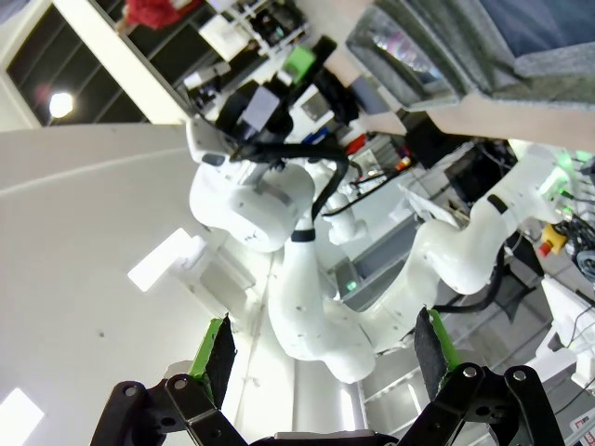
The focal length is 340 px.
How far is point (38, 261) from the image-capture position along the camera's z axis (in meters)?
1.454

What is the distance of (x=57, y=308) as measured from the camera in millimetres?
1403

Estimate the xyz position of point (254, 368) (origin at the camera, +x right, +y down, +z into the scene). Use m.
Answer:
(-0.319, 1.053, 2.488)

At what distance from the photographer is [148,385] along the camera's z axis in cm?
160.0

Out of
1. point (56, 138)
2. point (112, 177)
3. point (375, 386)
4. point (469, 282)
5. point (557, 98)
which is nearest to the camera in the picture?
point (557, 98)

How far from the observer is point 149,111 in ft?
17.561

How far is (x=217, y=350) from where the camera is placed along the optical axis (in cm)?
12.2

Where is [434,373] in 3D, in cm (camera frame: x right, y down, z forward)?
(5.0, 5.1, 10.9)

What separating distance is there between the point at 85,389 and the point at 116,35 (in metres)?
6.083

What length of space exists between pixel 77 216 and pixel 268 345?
1900 millimetres

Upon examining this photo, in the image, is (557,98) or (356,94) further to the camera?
(356,94)

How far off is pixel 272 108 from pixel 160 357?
1865 millimetres

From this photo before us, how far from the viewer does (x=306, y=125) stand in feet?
18.264

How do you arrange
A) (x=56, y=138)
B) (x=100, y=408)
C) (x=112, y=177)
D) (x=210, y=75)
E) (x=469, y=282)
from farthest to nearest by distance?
(x=112, y=177) → (x=56, y=138) → (x=100, y=408) → (x=469, y=282) → (x=210, y=75)

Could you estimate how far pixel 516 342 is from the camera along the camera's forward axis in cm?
254.0

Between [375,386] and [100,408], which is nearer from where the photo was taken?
[100,408]

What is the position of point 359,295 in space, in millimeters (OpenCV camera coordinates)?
(1004, 987, 5253)

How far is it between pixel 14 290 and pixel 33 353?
0.332 meters

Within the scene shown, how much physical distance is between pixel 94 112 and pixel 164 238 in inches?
170.41

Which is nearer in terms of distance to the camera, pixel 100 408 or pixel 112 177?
pixel 100 408

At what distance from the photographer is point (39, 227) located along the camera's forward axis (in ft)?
5.190

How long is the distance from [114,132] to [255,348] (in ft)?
8.173

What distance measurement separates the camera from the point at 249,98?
15.58 inches
